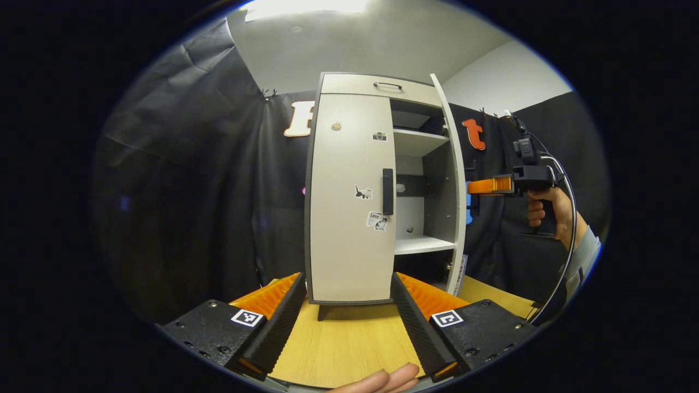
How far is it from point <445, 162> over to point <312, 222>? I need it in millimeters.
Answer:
Just about 548 mm.
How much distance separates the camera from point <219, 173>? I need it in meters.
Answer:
0.572 m from the camera.
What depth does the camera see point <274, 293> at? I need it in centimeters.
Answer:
10.4 cm or so.
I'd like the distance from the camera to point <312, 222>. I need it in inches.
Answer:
18.9 in.
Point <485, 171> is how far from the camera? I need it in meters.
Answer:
Roughly 0.791 m.
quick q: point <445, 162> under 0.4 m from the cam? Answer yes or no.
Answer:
no
